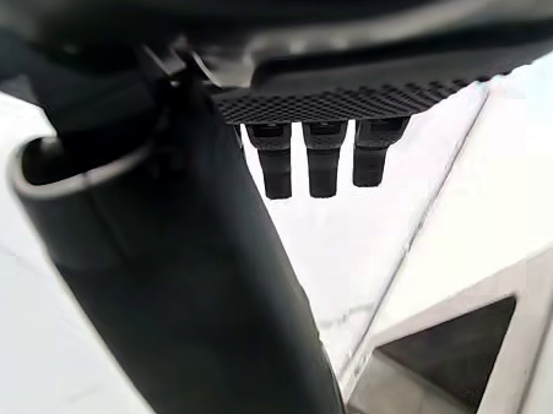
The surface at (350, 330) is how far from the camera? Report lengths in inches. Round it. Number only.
22

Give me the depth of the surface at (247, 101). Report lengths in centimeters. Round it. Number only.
7

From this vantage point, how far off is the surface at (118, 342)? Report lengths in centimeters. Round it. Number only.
6

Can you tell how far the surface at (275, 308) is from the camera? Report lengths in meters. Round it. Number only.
0.06

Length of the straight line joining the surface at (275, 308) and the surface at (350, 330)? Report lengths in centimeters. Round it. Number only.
55

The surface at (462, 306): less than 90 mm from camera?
No

